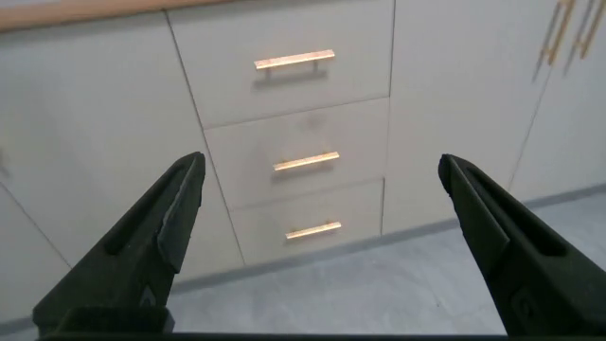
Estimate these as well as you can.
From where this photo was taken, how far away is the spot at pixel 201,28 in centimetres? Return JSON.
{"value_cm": 51.1}
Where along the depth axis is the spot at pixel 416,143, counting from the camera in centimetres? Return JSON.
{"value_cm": 73.3}
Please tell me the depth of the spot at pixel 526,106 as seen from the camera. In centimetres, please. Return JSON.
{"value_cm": 75.4}
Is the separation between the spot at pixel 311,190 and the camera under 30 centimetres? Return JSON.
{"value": false}
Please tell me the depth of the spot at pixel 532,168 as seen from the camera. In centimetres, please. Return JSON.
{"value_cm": 88.7}
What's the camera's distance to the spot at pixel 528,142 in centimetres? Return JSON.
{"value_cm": 82.4}
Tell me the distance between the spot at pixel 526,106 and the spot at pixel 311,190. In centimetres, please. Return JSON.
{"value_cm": 56.8}
